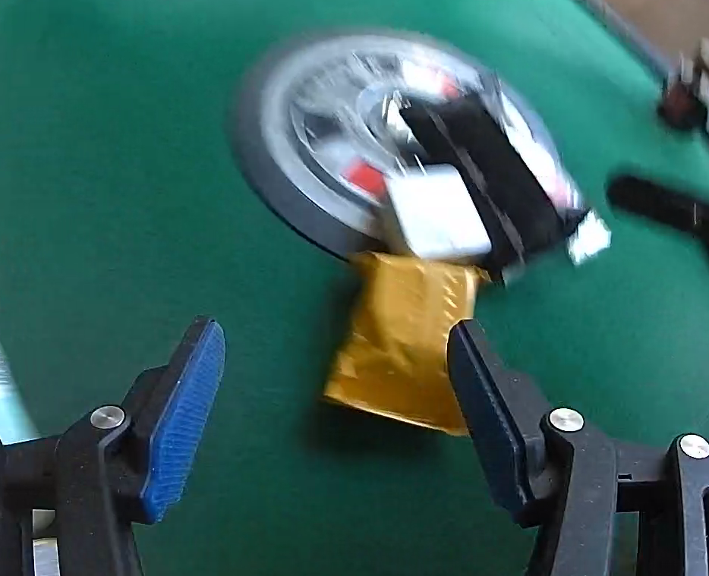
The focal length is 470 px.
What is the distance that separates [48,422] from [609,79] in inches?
21.69

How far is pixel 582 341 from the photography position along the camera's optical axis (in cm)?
24.6

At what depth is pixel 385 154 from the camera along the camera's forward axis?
28.0 centimetres

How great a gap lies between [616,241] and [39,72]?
43.6cm

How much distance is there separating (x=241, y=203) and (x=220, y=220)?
0.016 meters

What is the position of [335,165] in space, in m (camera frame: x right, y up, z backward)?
(-0.011, 0.072, -0.269)

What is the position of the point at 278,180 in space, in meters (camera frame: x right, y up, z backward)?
(-0.042, 0.060, -0.255)

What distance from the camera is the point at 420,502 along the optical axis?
191 millimetres

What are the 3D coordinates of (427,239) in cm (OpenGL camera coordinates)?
(3.6, 2.3, -22.6)

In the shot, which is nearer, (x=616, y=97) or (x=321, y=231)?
(x=321, y=231)

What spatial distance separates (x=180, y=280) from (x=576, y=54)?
1.498 ft

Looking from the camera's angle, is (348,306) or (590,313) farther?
(590,313)

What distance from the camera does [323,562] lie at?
0.561ft

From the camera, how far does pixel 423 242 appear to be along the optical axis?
0.738ft

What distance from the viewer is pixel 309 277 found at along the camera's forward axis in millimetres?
232

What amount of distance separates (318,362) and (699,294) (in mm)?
288

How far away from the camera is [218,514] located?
0.564ft

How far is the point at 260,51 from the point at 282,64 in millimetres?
24

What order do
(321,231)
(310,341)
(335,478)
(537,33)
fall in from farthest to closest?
(537,33)
(321,231)
(310,341)
(335,478)

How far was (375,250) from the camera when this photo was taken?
24.6cm

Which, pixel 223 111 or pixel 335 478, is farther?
pixel 223 111

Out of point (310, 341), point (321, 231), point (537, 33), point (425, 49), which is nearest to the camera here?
point (310, 341)

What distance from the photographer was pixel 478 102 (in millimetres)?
265
